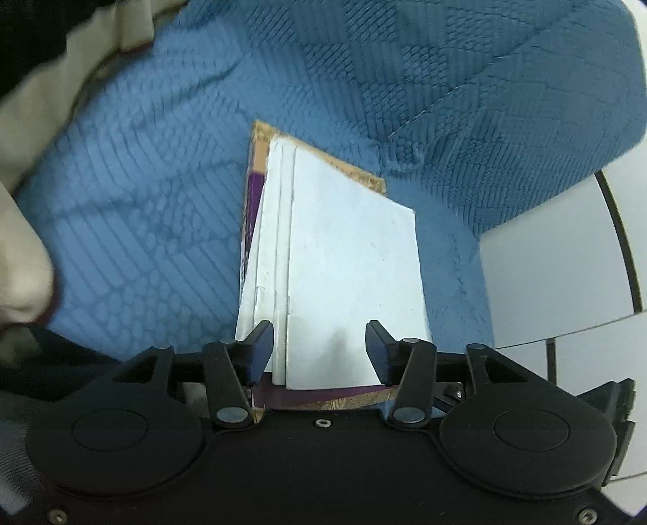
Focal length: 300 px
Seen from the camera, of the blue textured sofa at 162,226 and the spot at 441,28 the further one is the spot at 441,28.
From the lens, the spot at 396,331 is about two hundred seventy-four millimetres away.
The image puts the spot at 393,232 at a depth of three hundred nineteen millimetres.
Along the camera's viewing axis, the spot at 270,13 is two hundred eighty millimetres out.
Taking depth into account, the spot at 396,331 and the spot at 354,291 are sixty-three millimetres apart.
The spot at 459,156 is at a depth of four hundred fifty-seven millimetres.
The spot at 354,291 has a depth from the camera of two hundred fifty-one millimetres.
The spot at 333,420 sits sixty-two millimetres from the camera.
